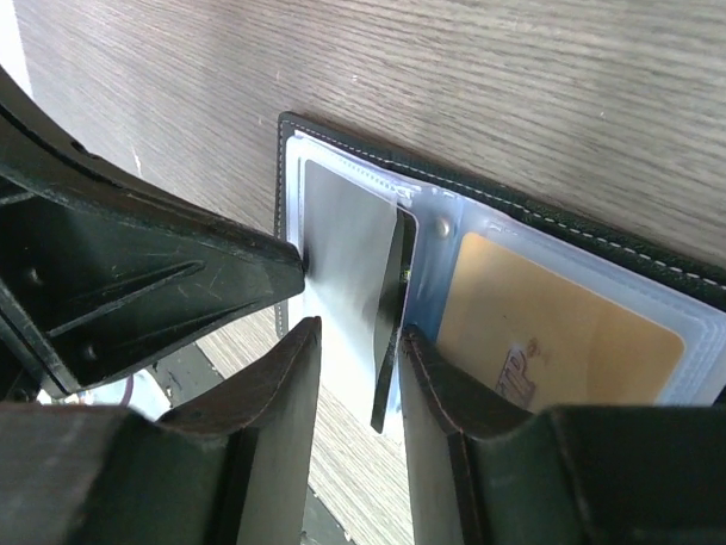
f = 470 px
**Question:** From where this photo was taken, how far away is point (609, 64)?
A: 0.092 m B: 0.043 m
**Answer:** A

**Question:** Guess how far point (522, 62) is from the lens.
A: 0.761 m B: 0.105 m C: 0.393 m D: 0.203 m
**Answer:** B

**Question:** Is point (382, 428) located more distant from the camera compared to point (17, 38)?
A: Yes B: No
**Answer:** B

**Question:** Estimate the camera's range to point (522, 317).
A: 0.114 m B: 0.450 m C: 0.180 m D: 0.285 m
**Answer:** A

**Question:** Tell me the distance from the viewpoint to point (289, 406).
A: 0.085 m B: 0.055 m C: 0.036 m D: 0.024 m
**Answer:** A

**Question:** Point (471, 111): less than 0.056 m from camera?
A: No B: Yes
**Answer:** A

